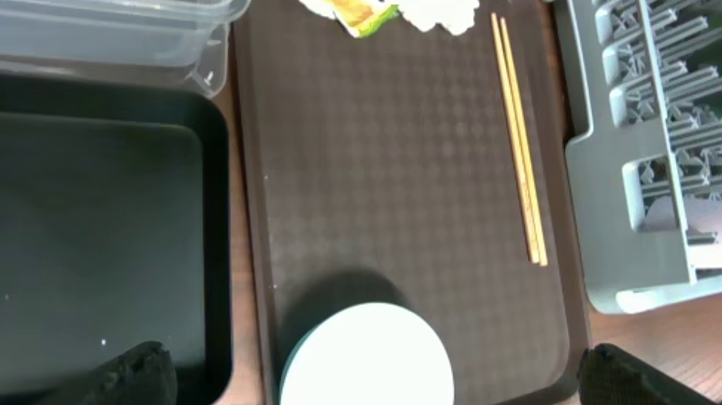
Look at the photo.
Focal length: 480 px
[request] Can you tell how far the tissue at (429, 6) is from the camera?
[reply] about 40.3 centimeters
[request] The black tray at (65, 175) within 61 centimeters of the fingers' ends?
[reply] yes
[request] Which way, and how far, should the hand shift sideways to be centered on the tissue at (429, 6)?
[reply] right by 4.4 centimeters
